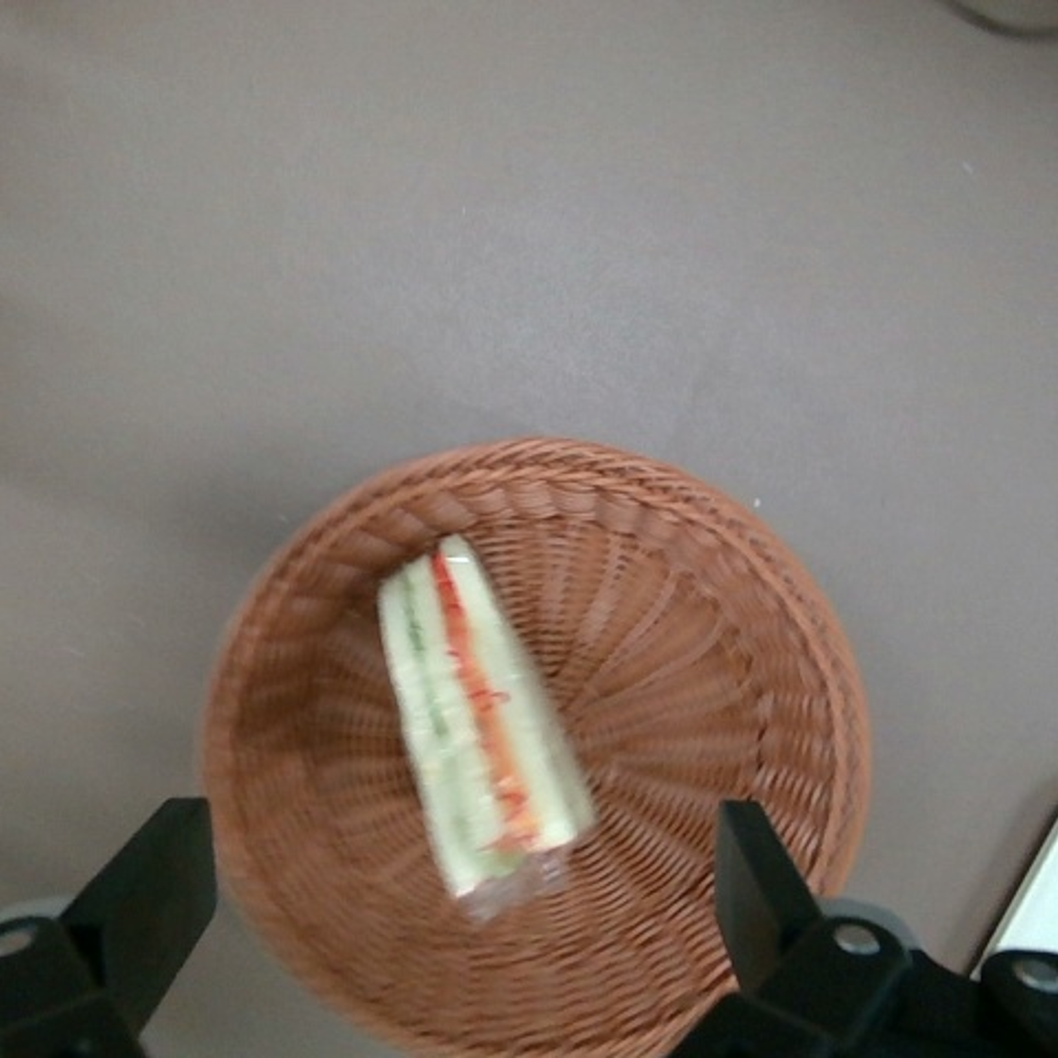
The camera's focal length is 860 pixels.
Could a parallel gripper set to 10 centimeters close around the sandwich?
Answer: yes
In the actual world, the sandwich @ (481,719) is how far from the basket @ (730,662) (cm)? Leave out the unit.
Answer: 14.2
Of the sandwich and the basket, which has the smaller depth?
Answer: sandwich
